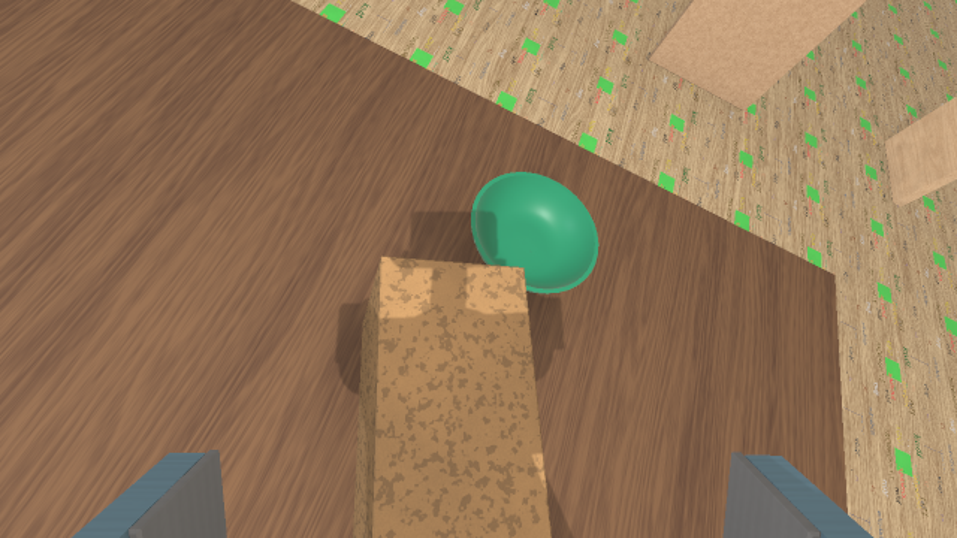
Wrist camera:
Relative to the gripper, the box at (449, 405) is on the left.
Relative to the gripper, the spot at (551, 144) is on the right.
Relative to the gripper, the bowl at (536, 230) is on the right.
Relative to the gripper, the spot at (79, 87) is on the left.
Relative to the gripper, the spot at (513, 344) is on the right.
To be level with the bowl, the gripper must still advance 29.5 cm.
For the fingertips to be even with the spot at (551, 144), the arm must advance 35.6 cm.
